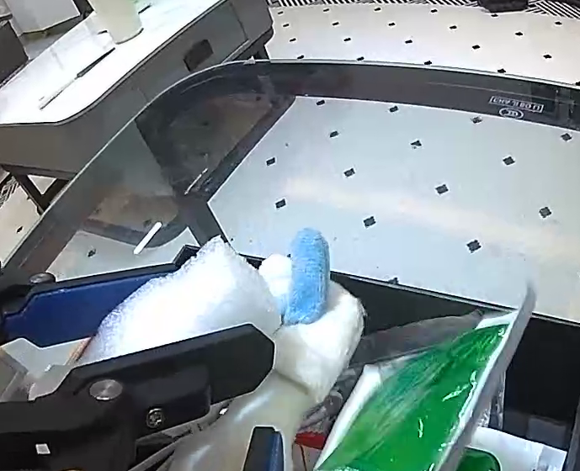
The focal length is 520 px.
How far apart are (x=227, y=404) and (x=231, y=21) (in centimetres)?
103.8

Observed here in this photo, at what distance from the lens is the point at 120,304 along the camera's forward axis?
150mm

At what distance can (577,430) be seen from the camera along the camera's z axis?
0.513 feet

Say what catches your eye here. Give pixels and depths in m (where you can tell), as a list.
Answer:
- fluffy white plush toy (313, 341): 0.147 m
- glossy plastic pouch (406, 451)

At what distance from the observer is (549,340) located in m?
0.152

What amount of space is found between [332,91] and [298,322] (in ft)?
1.157

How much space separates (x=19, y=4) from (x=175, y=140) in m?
3.207

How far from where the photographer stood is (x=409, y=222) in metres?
0.854

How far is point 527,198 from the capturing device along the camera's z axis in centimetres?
82.2

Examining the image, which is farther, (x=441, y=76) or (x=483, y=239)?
(x=483, y=239)

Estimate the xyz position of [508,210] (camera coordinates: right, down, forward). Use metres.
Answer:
(0.363, -0.050, 0.812)

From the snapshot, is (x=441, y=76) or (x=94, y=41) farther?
(x=94, y=41)

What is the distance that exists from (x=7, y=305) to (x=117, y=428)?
6.7 centimetres

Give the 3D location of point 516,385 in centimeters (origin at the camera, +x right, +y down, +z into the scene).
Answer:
(8.7, 5.6, 17.9)

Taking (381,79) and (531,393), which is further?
(381,79)

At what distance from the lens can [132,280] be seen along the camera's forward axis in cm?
15.4

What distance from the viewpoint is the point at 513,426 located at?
19.0 cm

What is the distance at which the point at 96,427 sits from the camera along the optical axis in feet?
0.297
